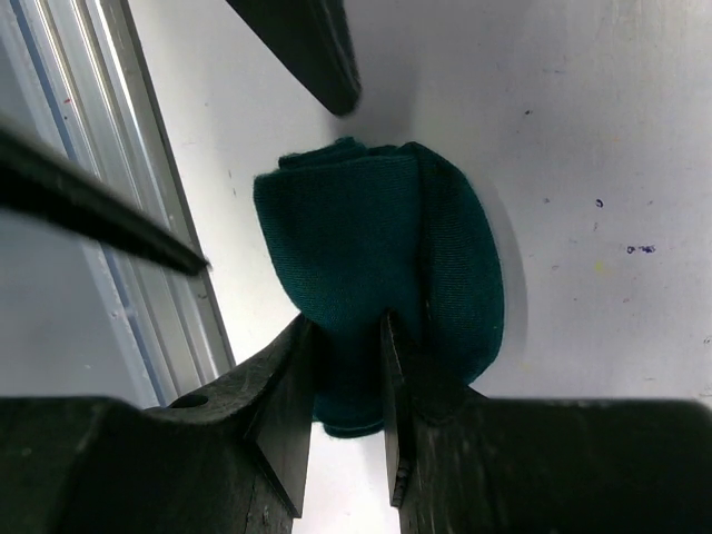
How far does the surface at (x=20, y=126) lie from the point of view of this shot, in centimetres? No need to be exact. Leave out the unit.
25
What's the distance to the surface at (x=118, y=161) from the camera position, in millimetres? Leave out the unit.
219
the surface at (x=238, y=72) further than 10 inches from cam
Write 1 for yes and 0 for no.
0
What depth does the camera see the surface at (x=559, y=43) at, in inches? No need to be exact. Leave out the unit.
4
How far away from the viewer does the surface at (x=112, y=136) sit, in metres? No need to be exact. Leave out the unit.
0.21
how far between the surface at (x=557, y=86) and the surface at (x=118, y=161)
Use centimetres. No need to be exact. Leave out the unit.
20
